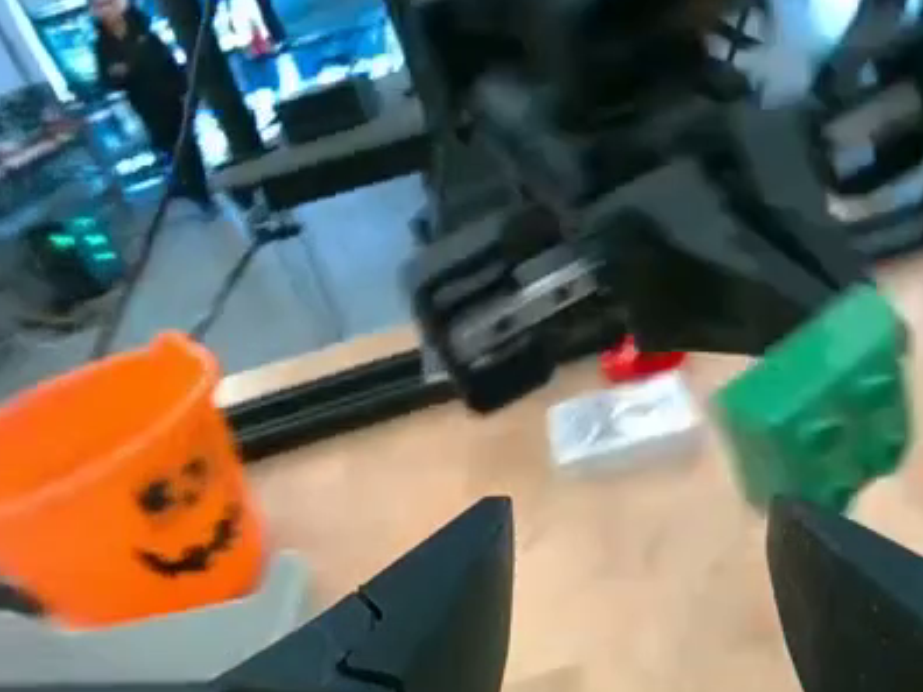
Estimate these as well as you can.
- the brick est. width: 4.5 centimetres.
- depth reading for the brick: 15.1 centimetres.
